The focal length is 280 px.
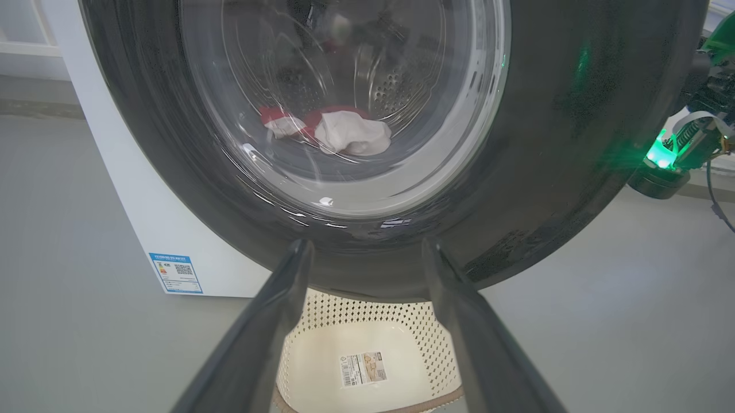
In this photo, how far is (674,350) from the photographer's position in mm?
667

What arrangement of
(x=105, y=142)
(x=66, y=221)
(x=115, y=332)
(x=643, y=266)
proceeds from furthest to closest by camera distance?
(x=643, y=266)
(x=66, y=221)
(x=115, y=332)
(x=105, y=142)

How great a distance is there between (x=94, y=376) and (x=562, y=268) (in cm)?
111.3

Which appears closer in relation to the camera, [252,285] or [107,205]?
[252,285]

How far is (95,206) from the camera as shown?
72.1cm

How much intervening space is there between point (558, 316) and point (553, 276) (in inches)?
6.12

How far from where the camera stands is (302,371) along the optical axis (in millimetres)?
502

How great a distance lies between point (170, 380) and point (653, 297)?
48.28 inches

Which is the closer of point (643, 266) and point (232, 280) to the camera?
point (232, 280)

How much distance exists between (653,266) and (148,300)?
1460mm

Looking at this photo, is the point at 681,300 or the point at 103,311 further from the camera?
the point at 681,300

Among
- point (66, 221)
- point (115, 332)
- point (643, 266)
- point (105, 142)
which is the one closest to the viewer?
point (105, 142)

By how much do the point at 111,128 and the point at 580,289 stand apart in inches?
41.97

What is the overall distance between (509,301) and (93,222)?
41.80 inches

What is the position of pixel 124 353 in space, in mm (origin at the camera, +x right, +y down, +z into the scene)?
(-425, 228, 474)

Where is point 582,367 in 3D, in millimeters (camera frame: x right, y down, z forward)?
(462, 314, 592)

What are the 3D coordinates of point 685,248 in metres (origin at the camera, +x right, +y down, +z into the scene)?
(1.229, 0.098, 1.036)

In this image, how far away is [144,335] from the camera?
50.2 centimetres

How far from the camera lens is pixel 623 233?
1.055m

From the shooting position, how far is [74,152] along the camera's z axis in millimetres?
879

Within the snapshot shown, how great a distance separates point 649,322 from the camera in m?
0.726

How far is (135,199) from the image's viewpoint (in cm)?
40.3

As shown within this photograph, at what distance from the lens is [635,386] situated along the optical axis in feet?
1.882
